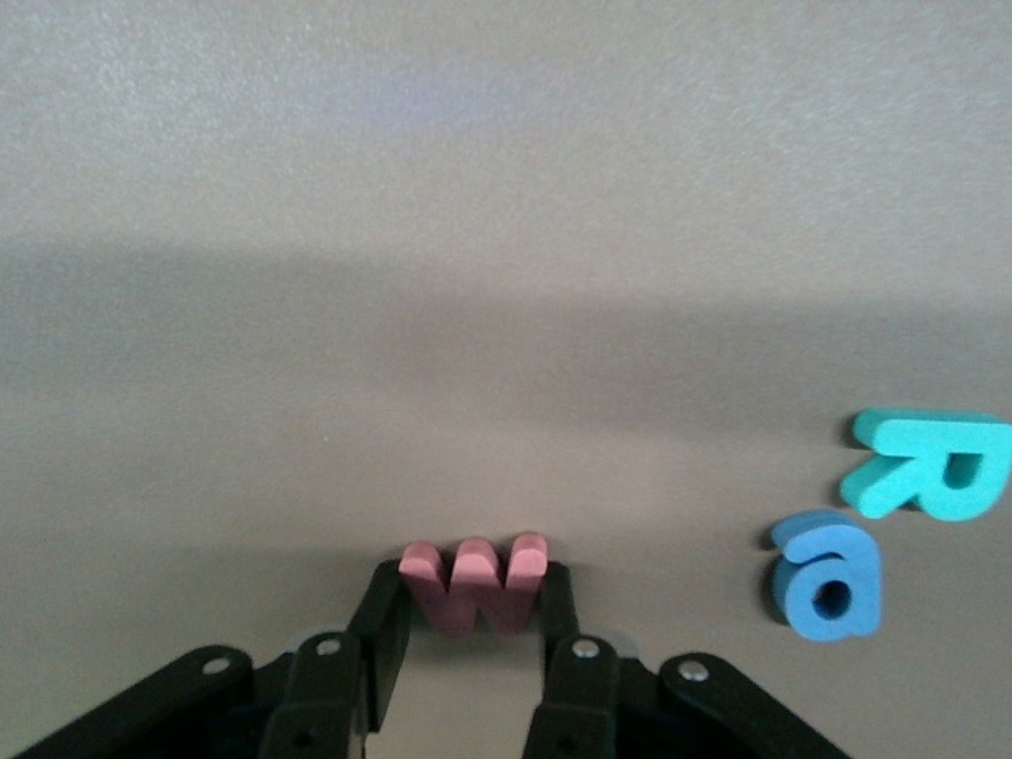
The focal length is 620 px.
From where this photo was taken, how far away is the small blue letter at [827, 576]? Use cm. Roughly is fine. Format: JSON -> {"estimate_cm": 15}
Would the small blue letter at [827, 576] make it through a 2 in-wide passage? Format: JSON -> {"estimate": true}
